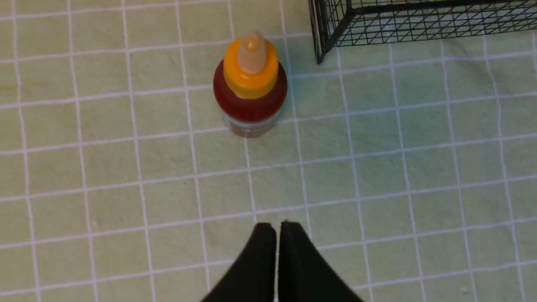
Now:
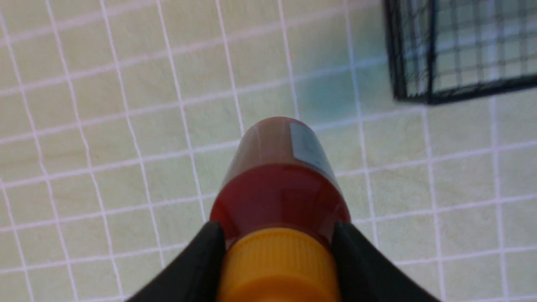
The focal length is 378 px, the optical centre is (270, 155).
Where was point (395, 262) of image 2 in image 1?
[318, 205]
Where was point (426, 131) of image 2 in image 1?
[343, 89]
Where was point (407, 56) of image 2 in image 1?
[329, 27]
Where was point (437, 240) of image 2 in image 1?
[353, 184]
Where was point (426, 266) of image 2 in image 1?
[344, 208]
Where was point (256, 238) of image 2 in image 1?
moved
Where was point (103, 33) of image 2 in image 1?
out of view
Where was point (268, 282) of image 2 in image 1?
moved
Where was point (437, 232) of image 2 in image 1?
[353, 177]
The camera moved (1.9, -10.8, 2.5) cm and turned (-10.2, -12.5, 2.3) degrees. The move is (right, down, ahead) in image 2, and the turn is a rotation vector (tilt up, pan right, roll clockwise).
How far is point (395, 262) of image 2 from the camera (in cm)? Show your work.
Match in image 1: (318, 205)
Lens distortion: small
Without the rotation = (318, 205) rotated by (10.2, 12.5, -2.3) degrees = (406, 134)
Disparity in y = 134 - 262 = -128 px
Pixels from centre = 134 - 155 = -21 px
Depth = (focal length * move down - pixels from centre * move ahead) / disparity = (378 * (-10.8) - (-21) * 2.5) / (-128) = (-4082.4 - (-52.5)) / (-128) = -4029.9 / (-128) = 31.5 cm
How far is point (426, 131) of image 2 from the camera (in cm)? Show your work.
Match in image 1: (343, 89)
Lens distortion: small
Without the rotation = (343, 89) rotated by (10.2, 12.5, -2.3) degrees = (436, 4)
Disparity in y = 4 - 131 = -127 px
Pixels from centre = 4 - 155 = -151 px
Depth = (focal length * move down - pixels from centre * move ahead) / disparity = (378 * (-10.8) - (-151) * 2.5) / (-127) = (-4082.4 - (-377.5)) / (-127) = -3704.9 / (-127) = 29.2 cm
